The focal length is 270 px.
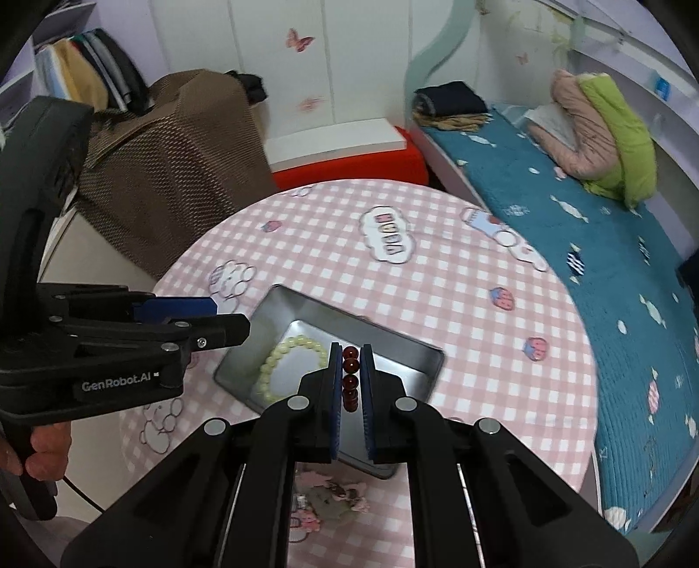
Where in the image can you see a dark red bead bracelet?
[350,378]

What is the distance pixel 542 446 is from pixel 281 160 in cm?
120.5

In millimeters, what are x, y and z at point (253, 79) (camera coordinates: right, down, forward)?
(-398, -852, 829)

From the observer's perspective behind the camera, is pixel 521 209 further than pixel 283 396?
Yes

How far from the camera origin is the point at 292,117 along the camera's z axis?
1140 mm

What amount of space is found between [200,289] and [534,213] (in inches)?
36.03

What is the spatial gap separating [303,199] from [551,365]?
14.91 inches

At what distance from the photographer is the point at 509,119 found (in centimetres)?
108.8

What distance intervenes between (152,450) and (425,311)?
333mm

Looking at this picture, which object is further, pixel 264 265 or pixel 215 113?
pixel 215 113

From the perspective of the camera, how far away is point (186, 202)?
1.900 ft

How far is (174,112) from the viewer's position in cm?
44.0

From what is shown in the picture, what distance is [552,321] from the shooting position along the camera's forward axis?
0.763 ft

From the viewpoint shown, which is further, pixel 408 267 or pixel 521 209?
pixel 521 209

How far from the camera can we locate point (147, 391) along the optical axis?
63 millimetres

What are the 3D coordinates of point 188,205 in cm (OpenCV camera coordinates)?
(-41.4, -20.5, 58.7)

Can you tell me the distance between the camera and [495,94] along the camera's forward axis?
108.8 centimetres

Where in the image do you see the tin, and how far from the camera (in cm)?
(393, 339), 18.8 cm

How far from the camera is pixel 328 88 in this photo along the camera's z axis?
104.7 centimetres
